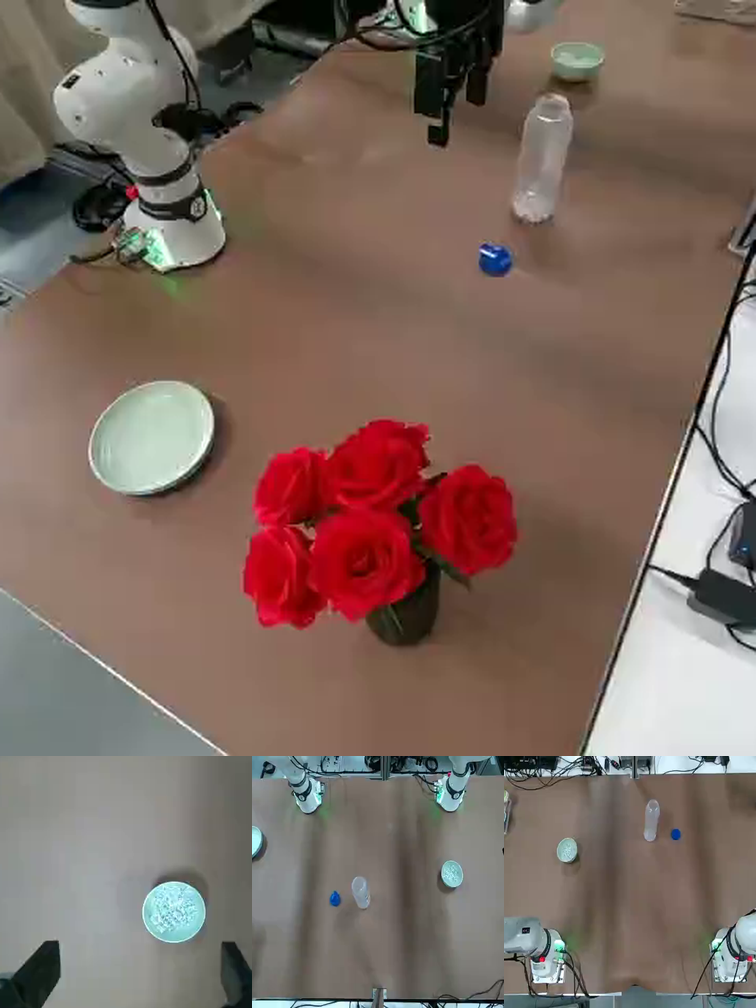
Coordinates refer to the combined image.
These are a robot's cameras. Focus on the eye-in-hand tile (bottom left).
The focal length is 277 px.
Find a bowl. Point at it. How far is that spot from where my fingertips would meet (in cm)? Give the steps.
Where the fingertips would meet: at (142, 945), depth ≈ 15.6 cm
Bowl: at (194, 926), depth ≈ 61.2 cm
Ahead = object depth − fingertip depth = 61.2 − 15.6 = 45.6 cm
Right of the fingertips ≈ 9.2 cm
Down from the fingertips ≈ 10.6 cm
Distance = √(ahead² + right² + down²) = √(45.6² + 9.2² + 10.6²) = 47.7 cm
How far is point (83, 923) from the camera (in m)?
0.649
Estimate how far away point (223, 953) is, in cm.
13.2
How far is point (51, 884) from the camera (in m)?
0.640
